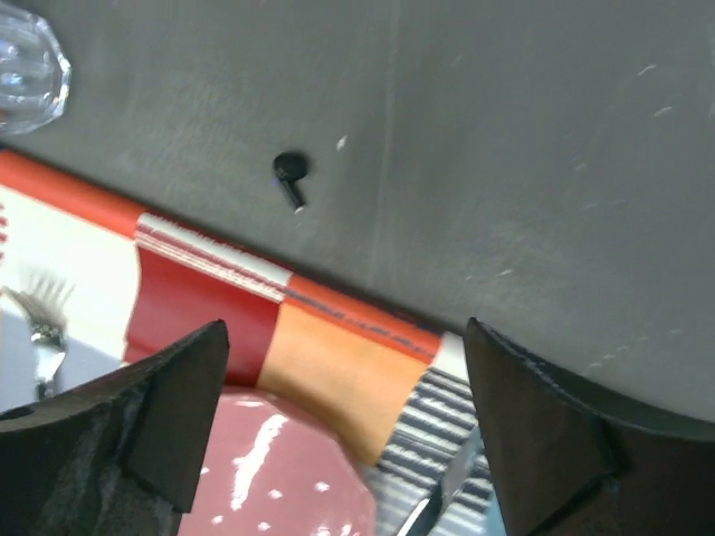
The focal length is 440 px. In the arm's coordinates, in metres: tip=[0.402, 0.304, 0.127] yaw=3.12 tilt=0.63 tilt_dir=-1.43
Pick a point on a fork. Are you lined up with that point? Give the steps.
Fork: at (48, 337)
Going straight down, the gripper lands at: (370, 262)
Error right in the image ≈ -0.220 m
Error up in the image ≈ -0.063 m
Image right, in the arm's axes = (cos(yaw), sin(yaw)) = (cos(3.12), sin(3.12)) = (-1.000, 0.022)
Image up, in the arm's axes = (-sin(yaw), cos(yaw)) = (-0.022, -1.000)
Move = error right × image right + error up × image up = -0.220 × (-1.000, 0.022) + (-0.063) × (-0.022, -1.000) = (0.221, 0.058) m
Target = tip + move = (0.402, 0.304) + (0.221, 0.058) = (0.623, 0.362) m
Distance to move = √(0.221² + 0.058²) = 0.228 m
Lined up (within 0.02 m)? 0.228 ≥ 0.02, so no
